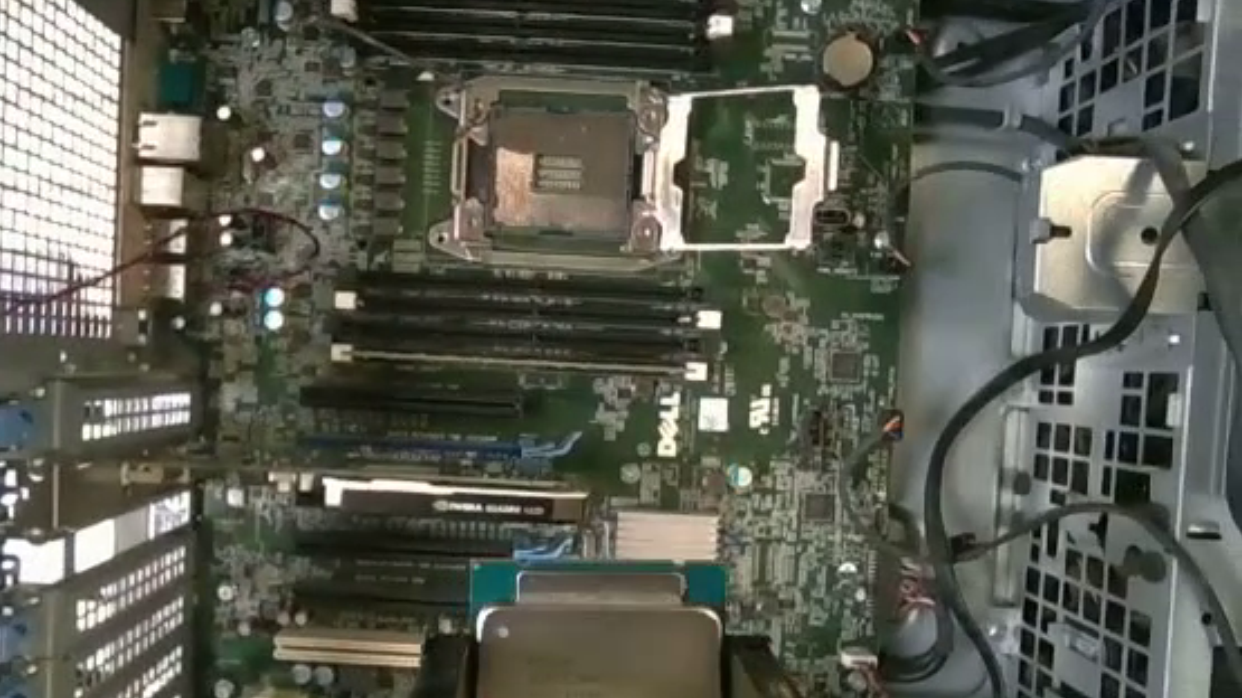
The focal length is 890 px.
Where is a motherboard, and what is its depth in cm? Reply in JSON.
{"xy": [544, 285], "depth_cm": 35.7}
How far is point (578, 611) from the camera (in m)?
0.155
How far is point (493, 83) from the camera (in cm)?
35.8
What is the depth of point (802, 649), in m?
0.366
